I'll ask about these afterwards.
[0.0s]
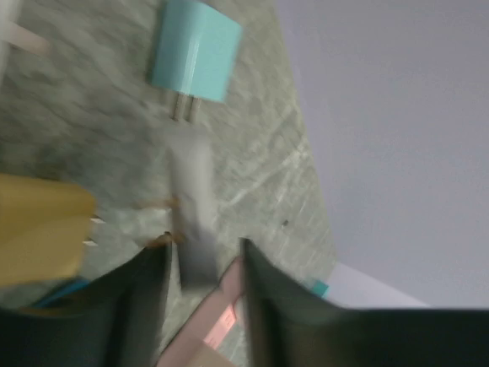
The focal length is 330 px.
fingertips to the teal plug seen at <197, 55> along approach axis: 78 millimetres
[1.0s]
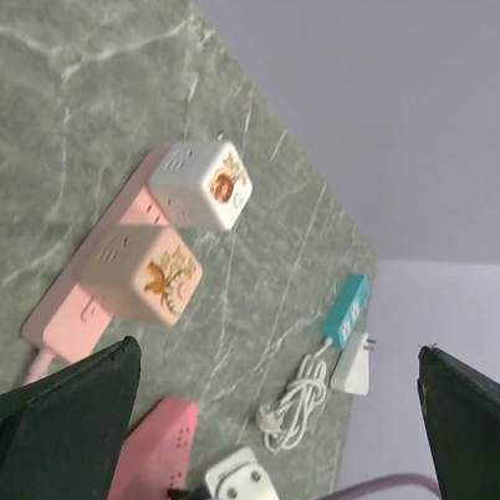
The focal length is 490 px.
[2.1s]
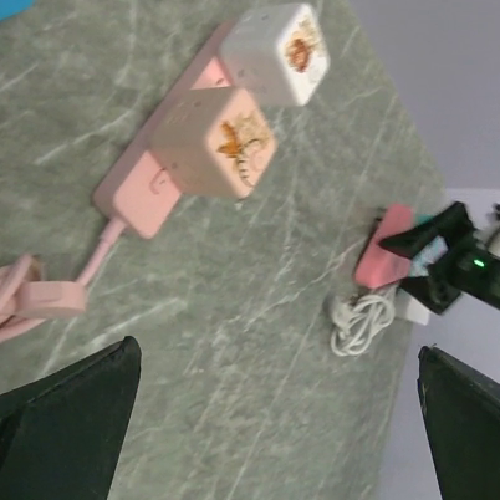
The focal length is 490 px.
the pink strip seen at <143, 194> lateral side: left
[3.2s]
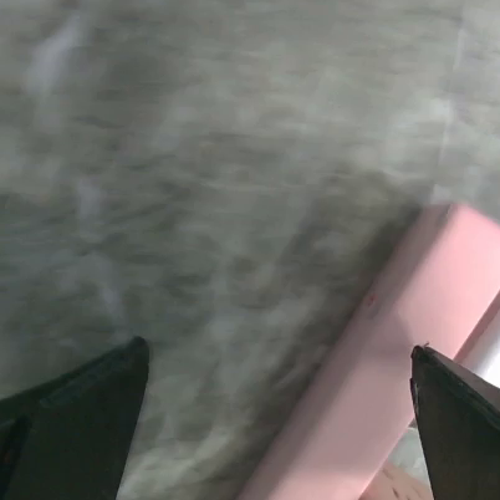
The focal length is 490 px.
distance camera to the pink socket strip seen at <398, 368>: 157 millimetres
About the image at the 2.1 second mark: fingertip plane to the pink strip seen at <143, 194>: 183 millimetres
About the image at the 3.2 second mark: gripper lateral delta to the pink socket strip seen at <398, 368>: right 39 millimetres
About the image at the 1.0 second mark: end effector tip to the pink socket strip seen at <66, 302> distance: 244 millimetres
